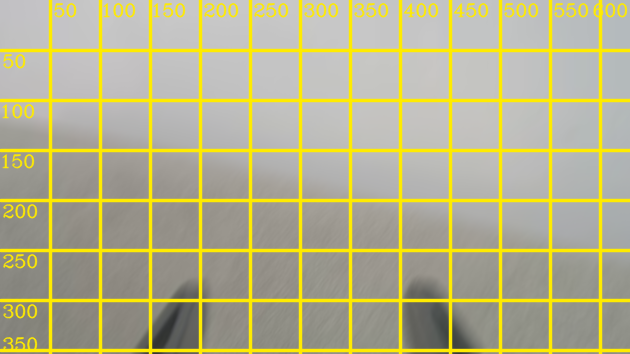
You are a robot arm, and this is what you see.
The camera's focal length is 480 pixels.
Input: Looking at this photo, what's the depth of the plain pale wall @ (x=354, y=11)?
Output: 411 millimeters
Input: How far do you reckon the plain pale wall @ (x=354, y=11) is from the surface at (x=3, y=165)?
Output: 313 millimeters
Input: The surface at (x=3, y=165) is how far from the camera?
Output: 384 millimeters
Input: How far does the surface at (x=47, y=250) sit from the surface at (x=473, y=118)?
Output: 331 millimeters
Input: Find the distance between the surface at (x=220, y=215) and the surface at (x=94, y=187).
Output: 107 millimeters
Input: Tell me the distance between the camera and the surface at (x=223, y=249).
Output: 275 millimeters
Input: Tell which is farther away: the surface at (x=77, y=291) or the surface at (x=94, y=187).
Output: the surface at (x=94, y=187)
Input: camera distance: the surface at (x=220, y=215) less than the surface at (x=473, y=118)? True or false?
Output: true
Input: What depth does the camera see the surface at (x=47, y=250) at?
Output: 278 millimeters
